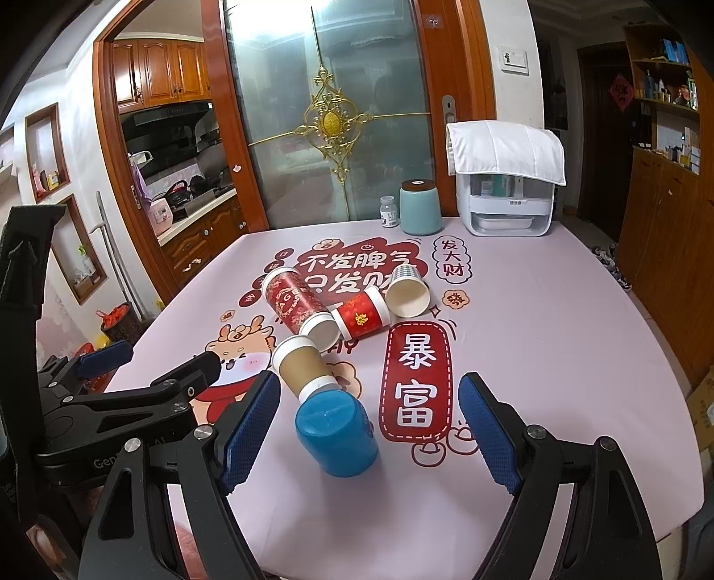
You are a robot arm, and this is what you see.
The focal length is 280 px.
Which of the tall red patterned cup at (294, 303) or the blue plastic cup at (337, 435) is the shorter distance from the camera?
blue plastic cup

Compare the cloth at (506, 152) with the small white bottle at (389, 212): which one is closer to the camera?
cloth

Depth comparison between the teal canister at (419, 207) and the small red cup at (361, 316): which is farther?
teal canister

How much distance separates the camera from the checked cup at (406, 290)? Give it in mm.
442

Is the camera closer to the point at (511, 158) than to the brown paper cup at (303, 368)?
nope

